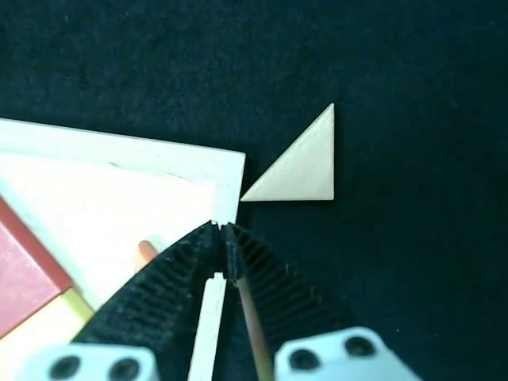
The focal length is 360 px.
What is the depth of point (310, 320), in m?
0.089
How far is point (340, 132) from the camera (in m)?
0.137
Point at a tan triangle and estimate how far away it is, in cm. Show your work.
Pixel: (300, 176)
Edges: (285, 151), (333, 197)
Size in pixels = sqrt((333 - 285)^2 + (197 - 151)^2) = 66 px
Real size: about 2.6 cm
Depth = focal length * real size / size in pixels = 360 * 2.6 / 66 = 14.2 cm
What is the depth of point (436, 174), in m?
0.139
